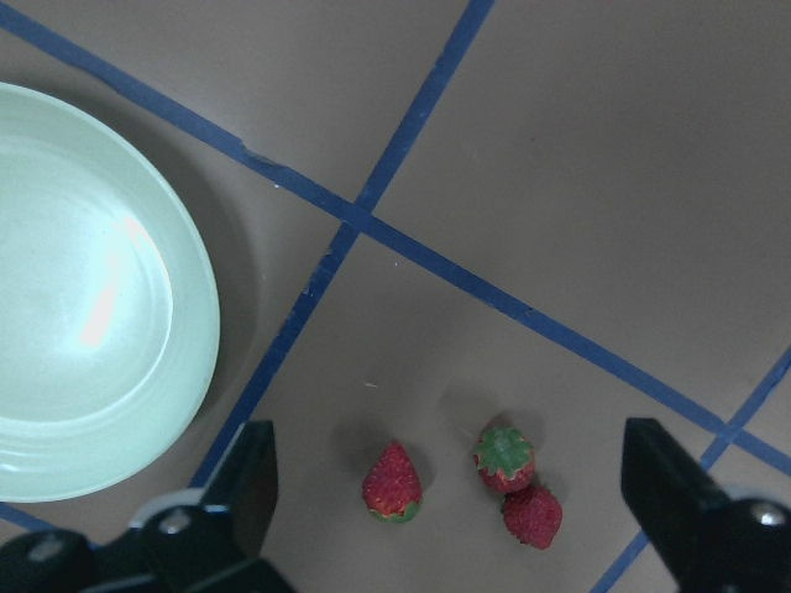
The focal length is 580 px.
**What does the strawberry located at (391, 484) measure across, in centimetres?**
2.9 cm.

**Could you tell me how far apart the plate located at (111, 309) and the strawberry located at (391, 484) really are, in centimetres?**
16.1 cm.

